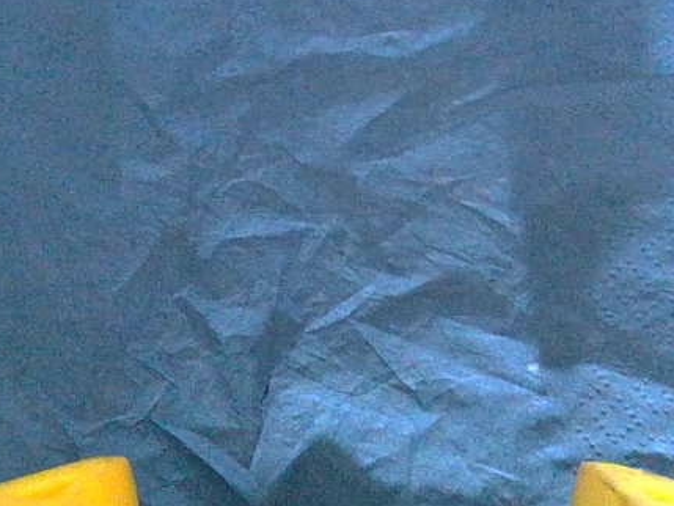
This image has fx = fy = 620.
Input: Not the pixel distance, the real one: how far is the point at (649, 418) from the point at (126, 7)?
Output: approx 113 mm
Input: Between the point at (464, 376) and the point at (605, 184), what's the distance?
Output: 39 mm
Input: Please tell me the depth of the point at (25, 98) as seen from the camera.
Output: About 108 mm from the camera.
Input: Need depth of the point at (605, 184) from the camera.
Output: The camera is 100 mm from the point at (605, 184).
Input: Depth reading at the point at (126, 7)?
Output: Around 112 mm.
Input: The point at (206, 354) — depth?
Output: 101 mm or so.
